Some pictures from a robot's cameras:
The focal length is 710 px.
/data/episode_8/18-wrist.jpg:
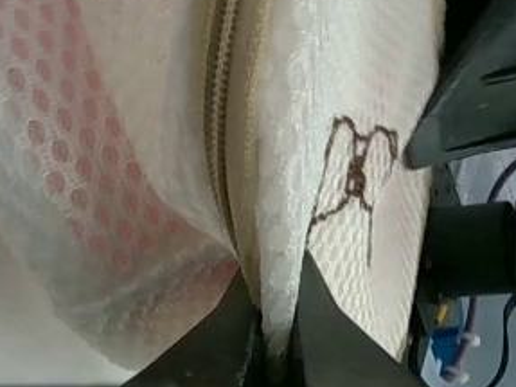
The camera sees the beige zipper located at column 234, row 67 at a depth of 10.9 cm.
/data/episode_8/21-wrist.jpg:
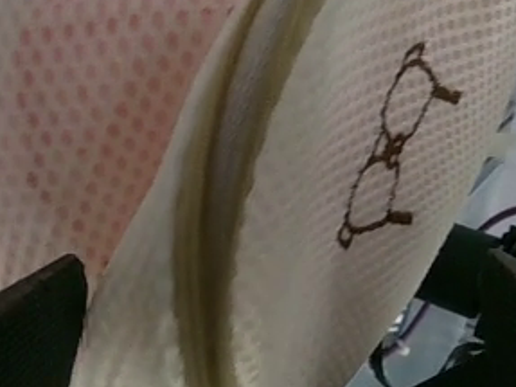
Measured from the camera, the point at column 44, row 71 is 15.7 cm away.
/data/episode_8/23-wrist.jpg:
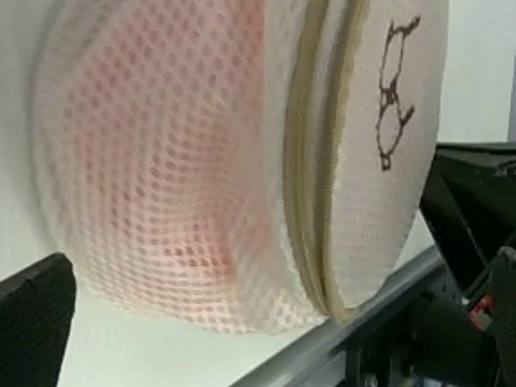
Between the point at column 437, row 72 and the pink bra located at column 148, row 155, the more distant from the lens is the point at column 437, row 72.
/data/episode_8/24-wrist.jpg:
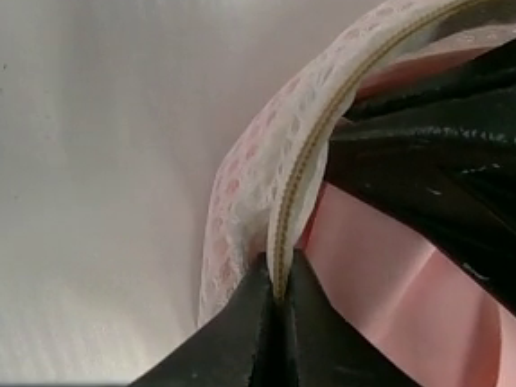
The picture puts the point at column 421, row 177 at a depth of 12.8 cm.
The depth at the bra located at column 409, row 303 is 18.9 cm.
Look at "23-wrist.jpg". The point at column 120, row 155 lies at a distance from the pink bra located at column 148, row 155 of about 1.0 cm.
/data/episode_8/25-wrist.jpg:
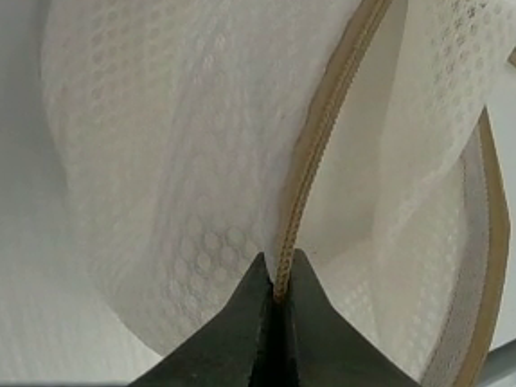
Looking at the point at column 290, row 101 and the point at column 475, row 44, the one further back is the point at column 475, row 44.
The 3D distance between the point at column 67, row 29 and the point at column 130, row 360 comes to 10.7 cm.
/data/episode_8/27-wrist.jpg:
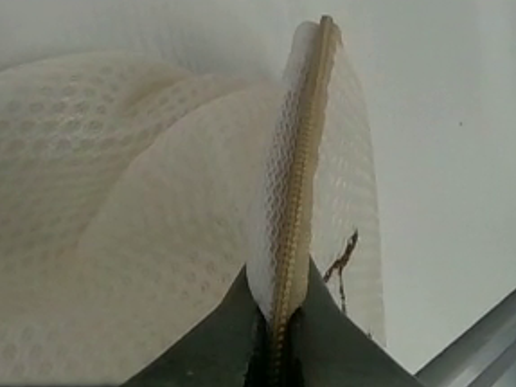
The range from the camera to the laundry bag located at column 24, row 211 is 18.0 cm.
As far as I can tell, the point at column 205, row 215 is 19.3 cm from the camera.
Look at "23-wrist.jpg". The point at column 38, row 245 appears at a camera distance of 25.1 cm.
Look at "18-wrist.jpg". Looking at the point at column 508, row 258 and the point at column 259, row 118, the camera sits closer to the point at column 259, row 118.
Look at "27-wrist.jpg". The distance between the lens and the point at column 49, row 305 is 18.3 cm.
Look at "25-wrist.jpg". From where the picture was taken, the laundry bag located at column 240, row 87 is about 14.9 cm away.
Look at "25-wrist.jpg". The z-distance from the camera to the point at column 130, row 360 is 23.3 cm.
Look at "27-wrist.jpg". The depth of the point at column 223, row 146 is 19.7 cm.
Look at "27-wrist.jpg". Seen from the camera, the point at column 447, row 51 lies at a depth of 31.8 cm.
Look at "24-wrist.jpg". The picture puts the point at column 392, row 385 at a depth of 8.1 cm.
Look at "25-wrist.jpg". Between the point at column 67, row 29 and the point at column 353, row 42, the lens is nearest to the point at column 353, row 42.
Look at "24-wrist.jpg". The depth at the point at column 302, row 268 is 13.0 cm.
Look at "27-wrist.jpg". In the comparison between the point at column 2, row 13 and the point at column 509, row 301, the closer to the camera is the point at column 2, row 13.
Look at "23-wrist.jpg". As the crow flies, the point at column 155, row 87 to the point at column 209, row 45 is 2.1 cm.
